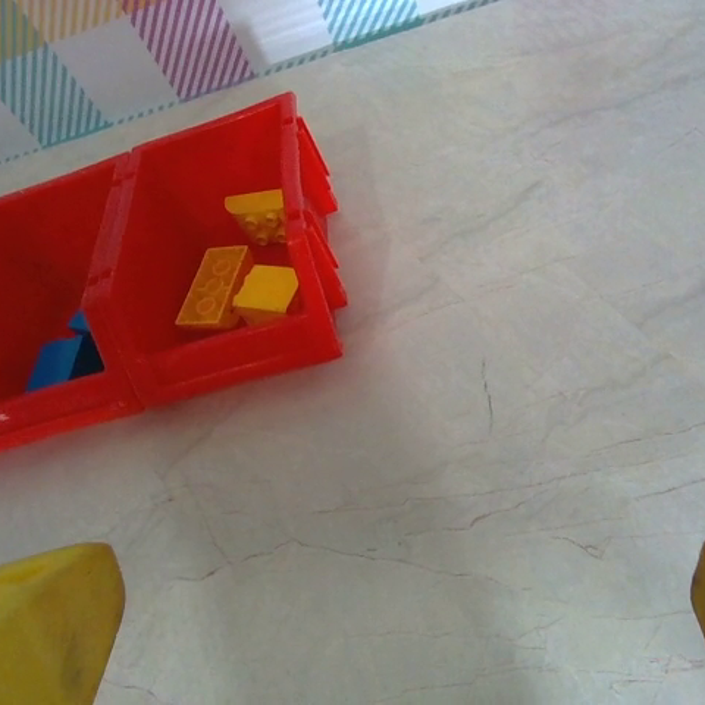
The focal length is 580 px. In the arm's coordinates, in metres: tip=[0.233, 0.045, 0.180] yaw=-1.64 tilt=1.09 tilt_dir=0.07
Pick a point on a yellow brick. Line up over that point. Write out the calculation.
Yellow brick: at (259, 212)
Where the gripper would land: (518, 681)
Offset right in the picture ≈ -0.134 m
Offset up in the picture ≈ 0.276 m
Picture right, in the arm's axes = (cos(yaw), sin(yaw)) = (cos(-1.64), sin(-1.64)) = (-0.069, -0.998)
Picture up, in the arm's axes = (-sin(yaw), cos(yaw)) = (0.998, -0.069)
Move = offset right × picture right + offset up × picture up = -0.134 × (-0.069, -0.998) + 0.276 × (0.998, -0.069) = (0.285, 0.115) m
Goal = tip + move = (0.233, 0.045) + (0.285, 0.115) = (0.518, 0.160) m
Distance to move = √(0.285² + 0.115²) = 0.307 m
Lined up before moving (within 0.02 m)? 0.307 ≥ 0.02, so no
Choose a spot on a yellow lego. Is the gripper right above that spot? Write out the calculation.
Yellow lego: at (265, 297)
Where the gripper would land: (518, 681)
Offset right in the picture ≈ -0.119 m
Offset up in the picture ≈ 0.198 m
Picture right, in the arm's axes = (cos(yaw), sin(yaw)) = (cos(-1.64), sin(-1.64)) = (-0.069, -0.998)
Picture up, in the arm's axes = (-sin(yaw), cos(yaw)) = (0.998, -0.069)
Move = offset right × picture right + offset up × picture up = -0.119 × (-0.069, -0.998) + 0.198 × (0.998, -0.069) = (0.206, 0.105) m
Goal = tip + move = (0.233, 0.045) + (0.206, 0.105) = (0.439, 0.150) m
Distance to move = √(0.206² + 0.105²) = 0.231 m
Lined up (within 0.02 m)? 0.231 ≥ 0.02, so no
